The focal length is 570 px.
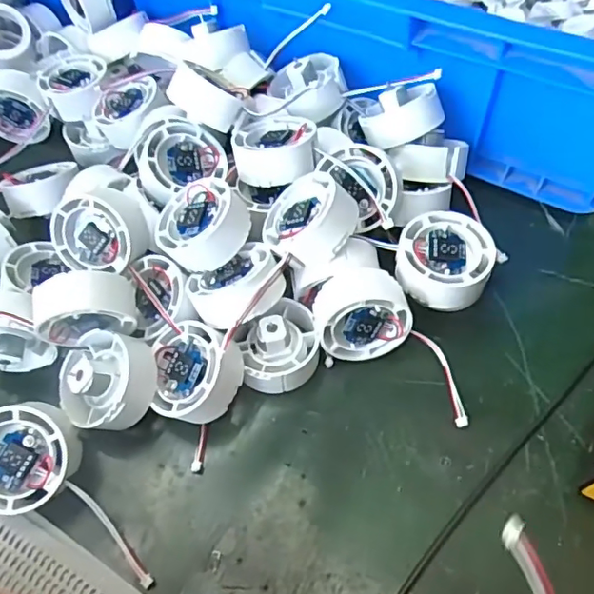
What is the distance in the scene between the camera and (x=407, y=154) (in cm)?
37.4

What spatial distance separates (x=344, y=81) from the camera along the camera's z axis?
0.40 m

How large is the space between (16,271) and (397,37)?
0.913 ft

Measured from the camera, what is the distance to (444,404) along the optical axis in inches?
12.92

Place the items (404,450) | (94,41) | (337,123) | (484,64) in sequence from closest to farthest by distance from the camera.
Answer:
1. (404,450)
2. (484,64)
3. (337,123)
4. (94,41)

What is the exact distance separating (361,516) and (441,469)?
51mm

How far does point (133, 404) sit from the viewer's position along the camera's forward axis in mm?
306

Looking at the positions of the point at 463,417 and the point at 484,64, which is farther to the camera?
the point at 484,64

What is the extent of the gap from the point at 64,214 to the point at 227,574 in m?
0.23

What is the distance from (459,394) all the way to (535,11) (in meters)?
0.34

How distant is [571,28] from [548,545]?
0.39 m

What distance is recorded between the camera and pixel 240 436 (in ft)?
1.06

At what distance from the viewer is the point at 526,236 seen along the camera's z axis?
394 millimetres

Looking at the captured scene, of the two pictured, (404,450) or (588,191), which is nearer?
(404,450)

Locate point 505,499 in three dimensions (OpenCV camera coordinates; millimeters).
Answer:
(110, 107, 298)

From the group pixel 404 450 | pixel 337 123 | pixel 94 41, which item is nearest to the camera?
pixel 404 450

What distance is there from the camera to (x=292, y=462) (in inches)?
12.27

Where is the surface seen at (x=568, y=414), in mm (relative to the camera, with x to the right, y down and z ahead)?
(155, 67, 322)

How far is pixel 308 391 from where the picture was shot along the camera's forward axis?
1.108ft

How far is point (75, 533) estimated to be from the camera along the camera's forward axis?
11.56 inches

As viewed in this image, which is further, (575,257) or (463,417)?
(575,257)

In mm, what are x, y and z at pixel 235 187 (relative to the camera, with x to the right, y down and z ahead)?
(-40, -71, 366)

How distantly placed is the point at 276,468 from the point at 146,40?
0.33m
